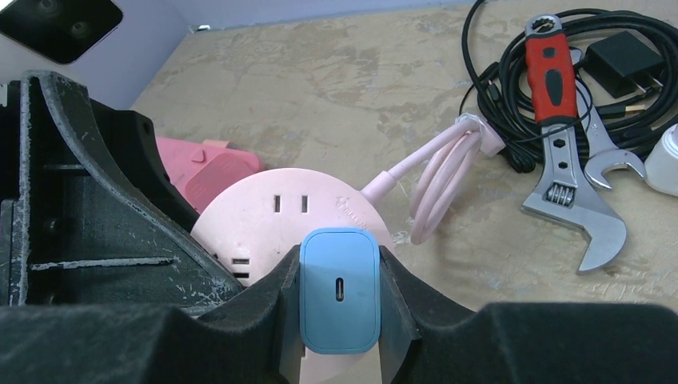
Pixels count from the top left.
the plug at column 622, row 64 est. width - 0.056 m.
the plug at column 622, row 64 z-depth - 0.286 m.
distance camera to the spanner at column 564, row 200 - 0.257 m.
